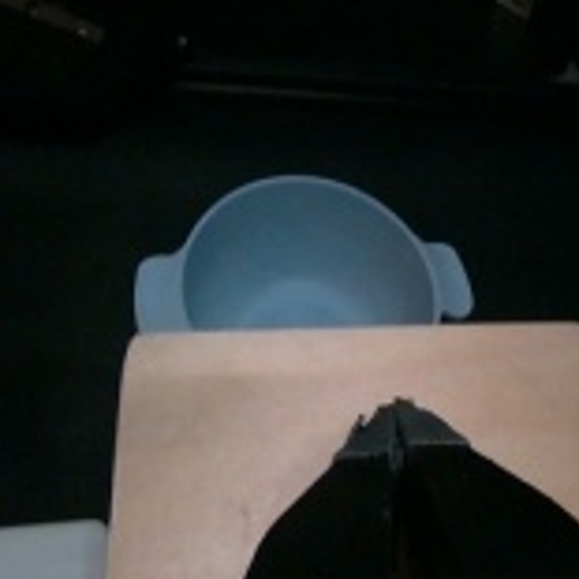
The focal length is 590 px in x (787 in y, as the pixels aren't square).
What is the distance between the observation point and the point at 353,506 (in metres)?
0.091

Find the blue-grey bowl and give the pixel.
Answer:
(300, 263)

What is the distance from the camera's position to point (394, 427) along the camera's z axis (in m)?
0.120

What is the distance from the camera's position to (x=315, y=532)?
0.086 meters

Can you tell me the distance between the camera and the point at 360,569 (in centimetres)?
7.6

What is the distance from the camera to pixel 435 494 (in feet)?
0.305

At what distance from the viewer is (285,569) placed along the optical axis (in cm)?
7.8
